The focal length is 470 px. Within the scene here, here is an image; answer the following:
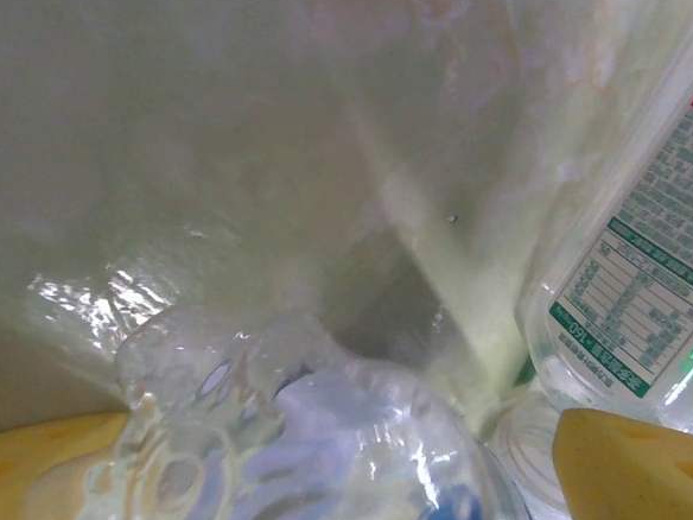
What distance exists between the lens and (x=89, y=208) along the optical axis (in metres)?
0.07

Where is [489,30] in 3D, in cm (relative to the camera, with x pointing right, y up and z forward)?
(2.6, 4.1, 8.3)

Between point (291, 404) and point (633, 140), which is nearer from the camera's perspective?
point (291, 404)

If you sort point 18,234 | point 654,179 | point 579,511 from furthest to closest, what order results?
point 654,179 > point 579,511 > point 18,234

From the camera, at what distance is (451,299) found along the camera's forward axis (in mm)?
120

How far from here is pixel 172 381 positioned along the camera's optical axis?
8.7cm

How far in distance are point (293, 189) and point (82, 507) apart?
0.219ft

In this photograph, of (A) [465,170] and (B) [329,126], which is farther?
(A) [465,170]

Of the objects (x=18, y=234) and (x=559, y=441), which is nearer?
(x=18, y=234)

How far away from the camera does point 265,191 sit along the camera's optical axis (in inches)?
3.06

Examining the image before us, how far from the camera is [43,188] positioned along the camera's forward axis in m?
0.06

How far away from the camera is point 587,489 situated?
80 millimetres

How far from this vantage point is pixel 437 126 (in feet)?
0.29

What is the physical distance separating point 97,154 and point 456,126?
0.208 feet

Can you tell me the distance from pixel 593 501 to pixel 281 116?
0.08 metres

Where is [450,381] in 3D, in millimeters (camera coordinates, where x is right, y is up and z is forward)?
(31, -37, 141)

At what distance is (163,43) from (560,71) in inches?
3.13

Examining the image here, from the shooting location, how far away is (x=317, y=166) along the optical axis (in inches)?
3.16

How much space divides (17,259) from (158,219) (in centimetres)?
2.0

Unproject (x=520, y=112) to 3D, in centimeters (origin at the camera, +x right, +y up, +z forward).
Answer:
(3.6, 3.1, 9.8)

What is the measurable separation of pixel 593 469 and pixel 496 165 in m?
0.06

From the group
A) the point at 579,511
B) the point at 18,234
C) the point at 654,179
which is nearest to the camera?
the point at 18,234

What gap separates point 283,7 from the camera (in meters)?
0.06
